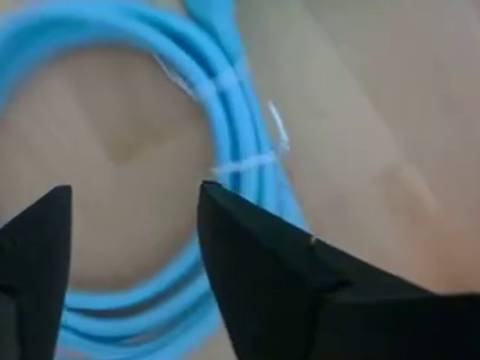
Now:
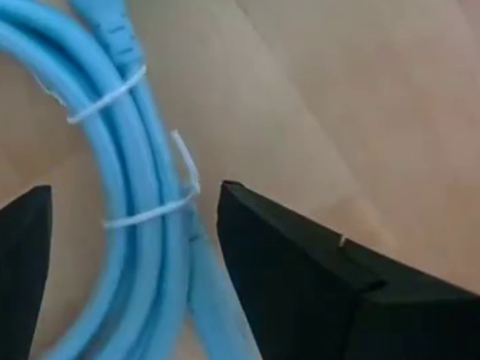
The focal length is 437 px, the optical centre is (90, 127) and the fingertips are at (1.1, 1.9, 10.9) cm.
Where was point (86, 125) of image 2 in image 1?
[206, 100]
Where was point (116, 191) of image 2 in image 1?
[224, 147]
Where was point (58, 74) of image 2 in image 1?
[187, 65]
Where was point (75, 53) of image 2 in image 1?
[199, 50]
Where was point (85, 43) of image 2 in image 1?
[207, 43]
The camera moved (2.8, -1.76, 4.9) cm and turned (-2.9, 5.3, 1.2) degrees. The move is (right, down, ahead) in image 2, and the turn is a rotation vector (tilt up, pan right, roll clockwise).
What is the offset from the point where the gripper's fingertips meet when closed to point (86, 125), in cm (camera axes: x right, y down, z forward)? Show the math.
In image 1: (206, 100)
Lens distortion: small
With the camera's turn undone = (206, 100) rotated by (2.9, -5.3, -1.2) degrees = (163, 76)
Shift in x = 163 - 86 = 77 px
Pixels from centre = 163 - 90 = 73 px
Depth = (focal length * move right - pixels from centre * move ahead) / shift = (437 * 2.8 - 73 * 4.9) / 77 = (1223.6 - 357.7) / 77 = 865.9 / 77 = 11.2 cm
Right of the camera = (x - centre x) * depth / focal length = (86 - 90) * 11.2 / 437 = -0.1 cm
Down from the camera = (y - centre y) * depth / focal length = (125 - 127) * 11.2 / 437 = -0.1 cm
From the fingertips = (right, down, depth) - fingertips = (-0.1, -0.1, 11.2) - (1.1, 1.9, 10.9) = (-1.2, -2.0, 0.3) cm
Between the fingers? maybe
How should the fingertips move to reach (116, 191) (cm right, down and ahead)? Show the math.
In image 1: (224, 147)
Lens distortion: small
With the camera's turn undone = (224, 147) rotated by (2.9, -5.3, -1.2) degrees = (181, 122)
Shift in y = 122 - 191 = -69 px
Pixels from centre = 122 - 127 = -5 px
Depth = (focal length * move down - pixels from centre * move ahead) / shift = (437 * (-1.76) - (-5) * 4.9) / (-69) = (-769.12 - (-24.5)) / (-69) = -744.62 / (-69) = 10.8 cm
Right of the camera = (x - centre x) * depth / focal length = (116 - 90) * 10.8 / 437 = 0.6 cm
Down from the camera = (y - centre y) * depth / focal length = (191 - 127) * 10.8 / 437 = 1.6 cm
From the fingertips = (right, down, depth) - fingertips = (0.6, 1.6, 10.8) - (1.1, 1.9, 10.9) = (-0.5, -0.3, -0.1) cm
Between the fingers? yes
